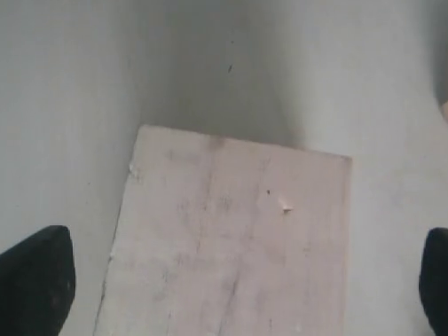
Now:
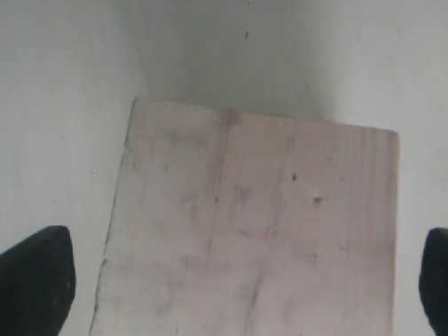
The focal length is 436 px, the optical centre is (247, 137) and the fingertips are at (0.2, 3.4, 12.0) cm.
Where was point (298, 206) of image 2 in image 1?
[271, 215]
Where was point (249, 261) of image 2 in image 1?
[230, 259]
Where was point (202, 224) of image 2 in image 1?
[193, 228]
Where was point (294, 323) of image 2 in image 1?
[265, 310]
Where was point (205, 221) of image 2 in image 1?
[195, 226]
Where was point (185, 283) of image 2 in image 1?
[178, 277]
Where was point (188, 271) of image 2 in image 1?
[180, 267]
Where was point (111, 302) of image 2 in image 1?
[115, 292]
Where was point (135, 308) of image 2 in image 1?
[135, 297]
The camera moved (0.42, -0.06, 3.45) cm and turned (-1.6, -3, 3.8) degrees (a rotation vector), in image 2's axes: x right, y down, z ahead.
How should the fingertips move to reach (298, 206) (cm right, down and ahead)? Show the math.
Same point in image 1: (271, 215)
Lens distortion: small
Without the rotation = (271, 215) rotated by (1.6, 3, -3.8) degrees = (299, 200)
Disparity in y = 200 - 206 = -6 px, too small to triangulate
Estimated depth ~ 12.2 cm
Right of the camera = (x - centre x) * depth / focal length = (298 - 247) * 12.2 / 436 = 1.4 cm
Down from the camera = (y - centre y) * depth / focal length = (206 - 137) * 12.2 / 436 = 1.9 cm
From the fingertips = (right, down, depth) - fingertips = (1.4, 1.9, 12.2) - (0.2, 3.4, 12.0) = (1.2, -1.5, 0.2) cm
Between the fingers? maybe
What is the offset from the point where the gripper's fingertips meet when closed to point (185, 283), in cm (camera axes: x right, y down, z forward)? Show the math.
Same point in image 1: (178, 277)
Lens distortion: small
Without the rotation = (178, 277) rotated by (1.6, 3, -3.8) degrees = (211, 266)
Disparity in x = 211 - 185 = 26 px
Pixels from centre = 211 - 247 = -36 px
Depth = (focal length * move right - pixels from centre * move ahead) / disparity = (436 * 0.42 - (-36) * 3.45) / 26 = (183.12 - (-124.2)) / 26 = 307.32 / 26 = 11.8 cm
Right of the camera = (x - centre x) * depth / focal length = (185 - 247) * 11.8 / 436 = -1.7 cm
Down from the camera = (y - centre y) * depth / focal length = (283 - 137) * 11.8 / 436 = 4.0 cm
From the fingertips = (right, down, depth) - fingertips = (-1.7, 4.0, 11.8) - (0.2, 3.4, 12.0) = (-1.9, 0.6, -0.2) cm
Between the fingers? yes
